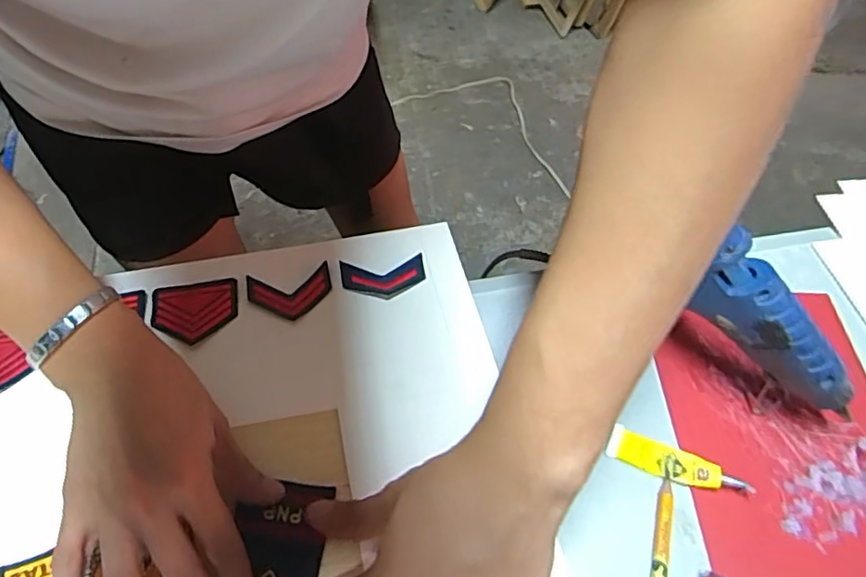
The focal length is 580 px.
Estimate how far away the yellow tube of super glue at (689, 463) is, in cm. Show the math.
Edges: (610, 436), (753, 492)
Real size: about 9.5 cm
Apparent size = sqrt((753 - 610)^2 + (492 - 436)^2) = 154 px
Depth = focal length * real size / apparent size = 580 * 9.5 / 154 = 35.8 cm
